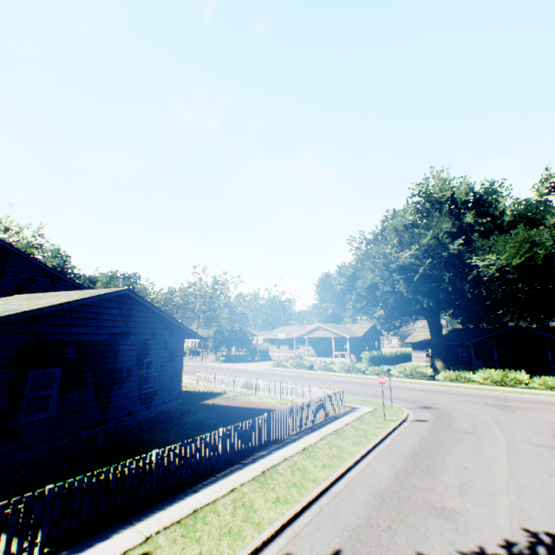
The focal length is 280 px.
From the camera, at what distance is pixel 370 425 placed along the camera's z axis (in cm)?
1422

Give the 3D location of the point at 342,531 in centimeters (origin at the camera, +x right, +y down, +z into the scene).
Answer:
(155, 610, 668)

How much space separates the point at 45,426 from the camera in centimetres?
935

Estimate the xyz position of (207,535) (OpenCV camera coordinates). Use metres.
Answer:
(-1.60, 5.93, 6.38)

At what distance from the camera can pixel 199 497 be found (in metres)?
7.90

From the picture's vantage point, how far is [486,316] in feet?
95.3

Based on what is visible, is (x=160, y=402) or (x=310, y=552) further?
(x=160, y=402)

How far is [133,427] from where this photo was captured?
46.6 feet

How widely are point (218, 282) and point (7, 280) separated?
4843cm

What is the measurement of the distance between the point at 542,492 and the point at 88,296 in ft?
53.7

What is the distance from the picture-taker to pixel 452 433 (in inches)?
526

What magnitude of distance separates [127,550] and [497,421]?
58.8 ft

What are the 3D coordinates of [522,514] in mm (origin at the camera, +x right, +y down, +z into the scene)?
(6407, 6203, 7258)

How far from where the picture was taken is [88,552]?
232 inches

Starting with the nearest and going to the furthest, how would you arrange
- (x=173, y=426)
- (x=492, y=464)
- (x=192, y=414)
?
(x=492, y=464) < (x=173, y=426) < (x=192, y=414)

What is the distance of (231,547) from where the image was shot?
237 inches

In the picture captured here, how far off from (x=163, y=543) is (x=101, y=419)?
6915mm

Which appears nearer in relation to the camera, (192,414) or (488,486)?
(488,486)

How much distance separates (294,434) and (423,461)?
537 cm

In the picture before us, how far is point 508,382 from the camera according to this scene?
24516mm

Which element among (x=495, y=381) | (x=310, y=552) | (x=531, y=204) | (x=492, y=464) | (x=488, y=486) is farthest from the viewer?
(x=531, y=204)

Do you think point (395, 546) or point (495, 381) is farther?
point (495, 381)

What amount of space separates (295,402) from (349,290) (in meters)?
20.2
